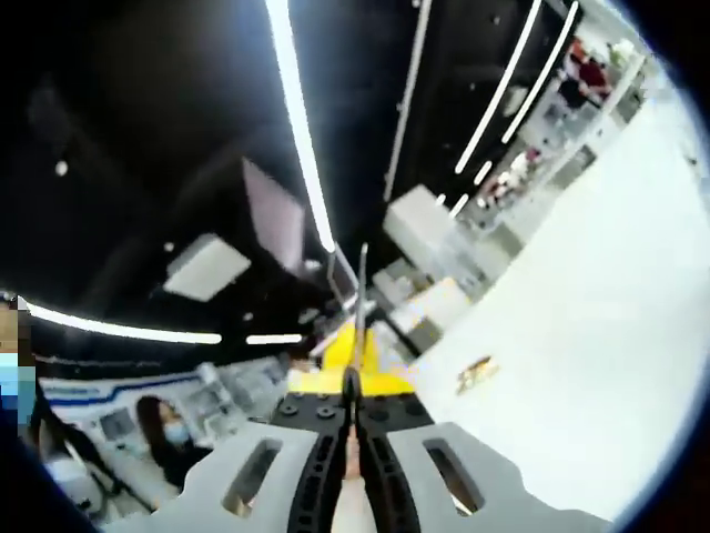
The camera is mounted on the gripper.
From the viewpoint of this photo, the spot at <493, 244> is 2713 mm away.
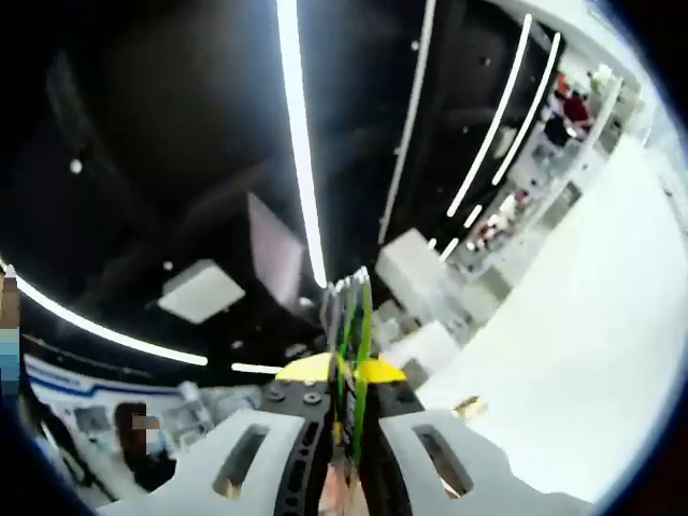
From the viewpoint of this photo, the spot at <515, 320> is 362 mm away.
